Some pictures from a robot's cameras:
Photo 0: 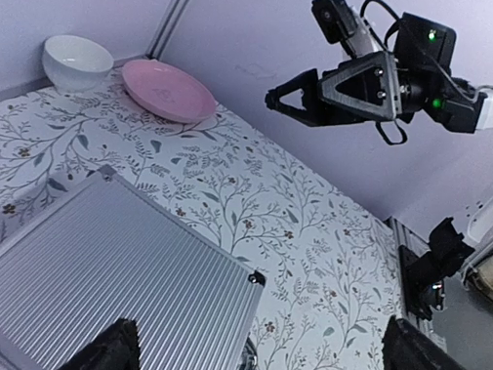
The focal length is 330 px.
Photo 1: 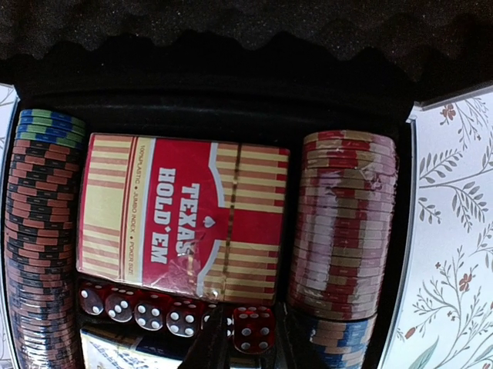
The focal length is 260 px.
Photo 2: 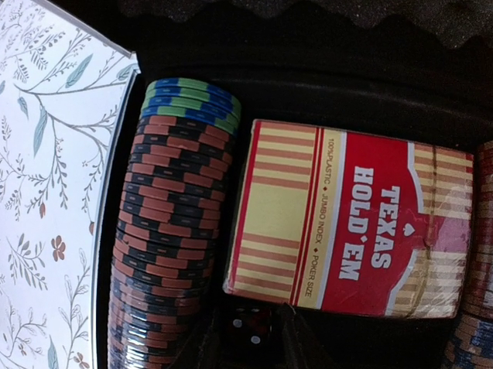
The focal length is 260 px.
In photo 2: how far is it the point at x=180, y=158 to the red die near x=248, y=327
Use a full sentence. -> From the point at x=180, y=158 to the red die near x=248, y=327 it is 0.066 metres.
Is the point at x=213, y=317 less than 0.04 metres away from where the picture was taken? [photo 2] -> Nope.
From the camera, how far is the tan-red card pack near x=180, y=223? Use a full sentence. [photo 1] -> Along the camera's viewing axis, the tan-red card pack near x=180, y=223 is 0.101 metres out.
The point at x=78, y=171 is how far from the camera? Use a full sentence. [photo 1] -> The distance between the lens and the point at x=78, y=171 is 0.107 metres.
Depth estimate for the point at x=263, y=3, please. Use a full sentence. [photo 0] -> The point at x=263, y=3 appears at a camera distance of 0.662 metres.
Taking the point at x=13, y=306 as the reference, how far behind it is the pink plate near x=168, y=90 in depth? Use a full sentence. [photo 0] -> From the viewpoint, the pink plate near x=168, y=90 is farther than the point at x=13, y=306 by approximately 0.456 metres.
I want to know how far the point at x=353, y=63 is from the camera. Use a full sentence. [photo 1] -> The distance from the camera to the point at x=353, y=63 is 0.085 metres.
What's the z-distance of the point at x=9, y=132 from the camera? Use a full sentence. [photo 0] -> From the lens, the point at x=9, y=132 is about 0.347 metres away.
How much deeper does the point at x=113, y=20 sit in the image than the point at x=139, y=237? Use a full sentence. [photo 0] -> Relative to the point at x=139, y=237, the point at x=113, y=20 is further back by 0.266 metres.
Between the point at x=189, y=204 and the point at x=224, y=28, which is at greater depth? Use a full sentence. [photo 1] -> In terms of distance to the camera, between the point at x=189, y=204 and the point at x=224, y=28 the larger belongs to the point at x=189, y=204.
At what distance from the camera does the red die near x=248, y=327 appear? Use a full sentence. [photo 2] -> From the look of it, the red die near x=248, y=327 is 0.090 metres from the camera.
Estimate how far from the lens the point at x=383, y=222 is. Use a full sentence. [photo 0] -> The point at x=383, y=222 sits 0.799 metres from the camera.
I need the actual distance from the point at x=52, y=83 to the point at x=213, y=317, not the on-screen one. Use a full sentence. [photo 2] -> The point at x=52, y=83 and the point at x=213, y=317 are 0.207 metres apart.
